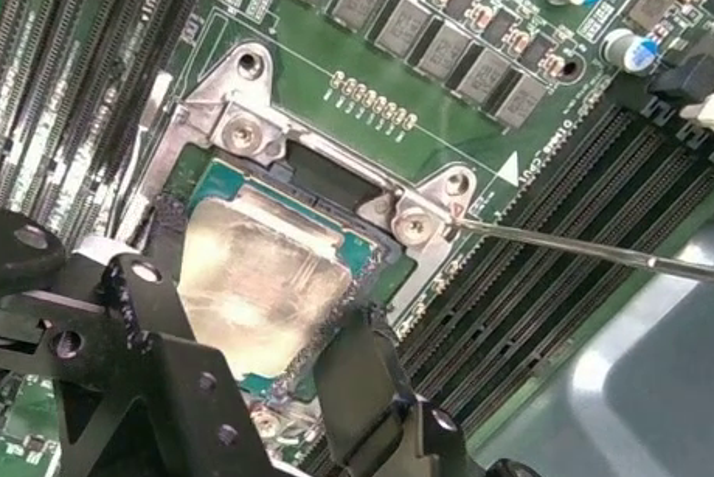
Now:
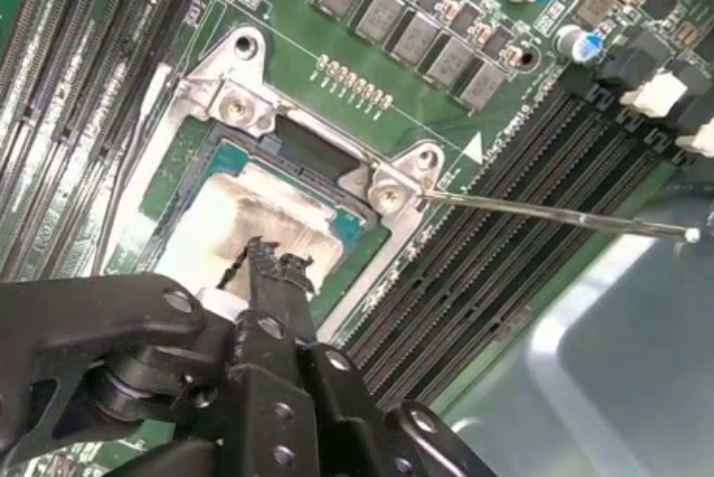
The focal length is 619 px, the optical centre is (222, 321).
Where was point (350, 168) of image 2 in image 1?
[370, 196]
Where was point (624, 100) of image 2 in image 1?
[685, 113]
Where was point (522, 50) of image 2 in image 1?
[564, 59]
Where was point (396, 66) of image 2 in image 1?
[421, 81]
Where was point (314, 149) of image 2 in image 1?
[330, 177]
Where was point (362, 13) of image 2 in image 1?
[382, 23]
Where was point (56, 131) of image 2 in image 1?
[42, 164]
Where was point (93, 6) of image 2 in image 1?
[77, 26]
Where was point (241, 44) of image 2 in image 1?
[245, 62]
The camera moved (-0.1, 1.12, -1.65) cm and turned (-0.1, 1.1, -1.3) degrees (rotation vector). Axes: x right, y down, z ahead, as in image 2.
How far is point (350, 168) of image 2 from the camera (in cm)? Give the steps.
Match in image 1: (370, 196)
Lens distortion: small
Without the rotation = (370, 196) rotated by (0.1, -1.1, 1.3) degrees = (360, 199)
Parallax in y = 199 - 168 = 31 px
Pixels from centre = 199 - 321 = -122 px
Depth = (focal length * move down - pixels from centre * move ahead) / parallax = (619 * 1.12 - (-122) * (-1.65)) / 31 = (693.28 - 201.3) / 31 = 491.98 / 31 = 15.9 cm
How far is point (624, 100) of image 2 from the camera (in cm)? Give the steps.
Match in image 1: (685, 113)
Lens distortion: too large to triangulate
Depth by eye ≈ 14.5 cm
